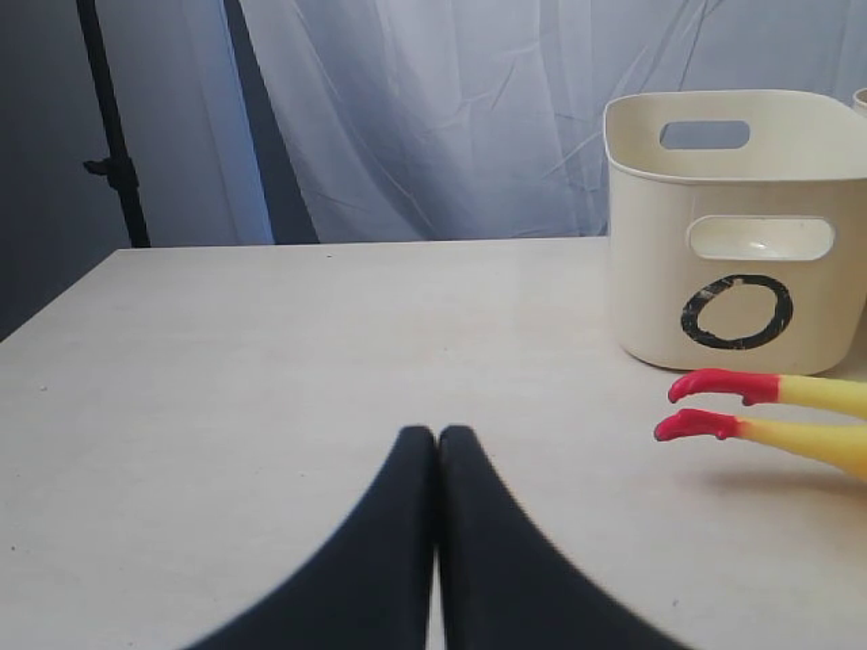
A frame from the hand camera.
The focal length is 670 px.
you're the gripper. is the rubber chicken at 837,446 less than 20 cm from your fingertips? Answer yes or no.
Answer:
no
